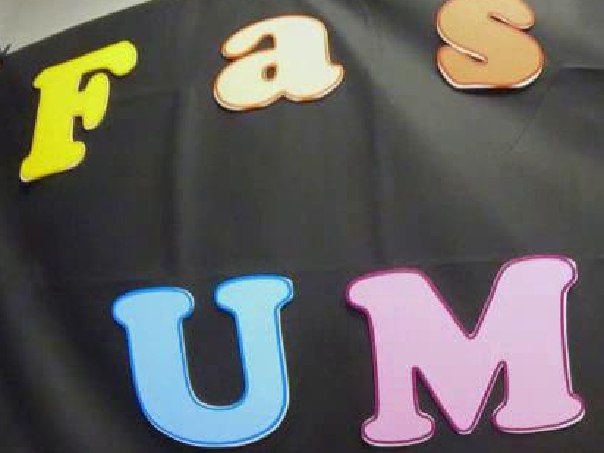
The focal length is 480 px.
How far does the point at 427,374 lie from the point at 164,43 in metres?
0.90

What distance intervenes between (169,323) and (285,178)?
1.099ft

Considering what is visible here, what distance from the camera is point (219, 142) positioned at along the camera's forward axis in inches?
32.87

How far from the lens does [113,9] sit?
105.7cm

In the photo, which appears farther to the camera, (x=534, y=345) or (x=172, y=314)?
(x=172, y=314)

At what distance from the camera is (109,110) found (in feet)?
3.00

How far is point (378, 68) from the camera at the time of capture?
0.80 m

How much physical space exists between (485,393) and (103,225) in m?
0.74

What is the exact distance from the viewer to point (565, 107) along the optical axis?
717 millimetres

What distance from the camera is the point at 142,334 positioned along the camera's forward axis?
0.78 metres

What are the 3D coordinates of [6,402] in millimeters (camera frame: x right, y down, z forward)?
(-656, 384, 824)

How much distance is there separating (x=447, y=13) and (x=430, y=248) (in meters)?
0.53

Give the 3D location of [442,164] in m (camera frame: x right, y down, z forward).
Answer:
(0.217, -0.117, 0.737)

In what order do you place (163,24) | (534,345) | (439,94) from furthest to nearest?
(163,24) > (439,94) > (534,345)

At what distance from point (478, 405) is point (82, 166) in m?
0.88

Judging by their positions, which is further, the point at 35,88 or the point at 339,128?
the point at 35,88

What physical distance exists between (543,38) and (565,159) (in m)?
0.29

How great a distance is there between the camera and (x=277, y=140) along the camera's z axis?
2.663 feet

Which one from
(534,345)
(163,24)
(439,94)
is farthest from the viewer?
(163,24)

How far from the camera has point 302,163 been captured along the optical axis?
0.79 m

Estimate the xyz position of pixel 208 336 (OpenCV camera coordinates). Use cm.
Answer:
(-15.6, 19.9, 75.4)

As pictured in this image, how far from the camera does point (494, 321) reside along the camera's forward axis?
0.66 m

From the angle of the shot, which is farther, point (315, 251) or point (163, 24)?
point (163, 24)
